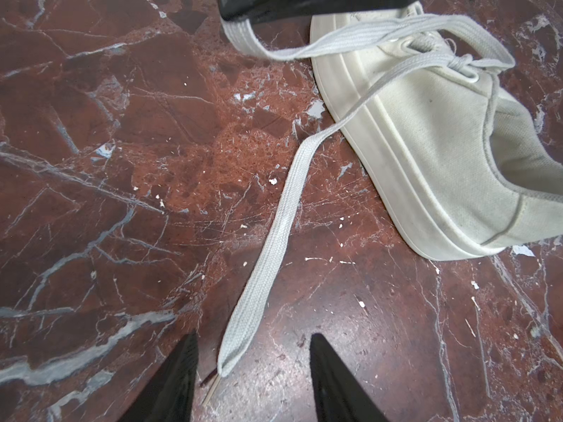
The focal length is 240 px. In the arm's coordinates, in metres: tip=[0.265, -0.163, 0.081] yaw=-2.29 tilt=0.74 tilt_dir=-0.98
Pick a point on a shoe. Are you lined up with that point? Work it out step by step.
Shoe: pixel (477, 193)
Going straight down, the gripper lands at: (226, 318)
Gap right in the picture ≈ 0.150 m
Gap up in the picture ≈ 0.073 m
Picture right, in the arm's axes = (cos(yaw), sin(yaw)) = (cos(-2.29), sin(-2.29)) = (-0.659, -0.752)
Picture up, in the arm's axes = (-sin(yaw), cos(yaw)) = (0.752, -0.659)
Move = gap right × picture right + gap up × picture up = 0.150 × (-0.659, -0.752) + 0.073 × (0.752, -0.659) = (-0.044, -0.161) m
New position = tip + move = (0.265, -0.163) + (-0.044, -0.161) = (0.221, -0.324) m
Distance to move = √((-0.044)² + (-0.161)²) = 0.167 m
Lined up (within 0.02 m)? 0.167 ≥ 0.02, so no
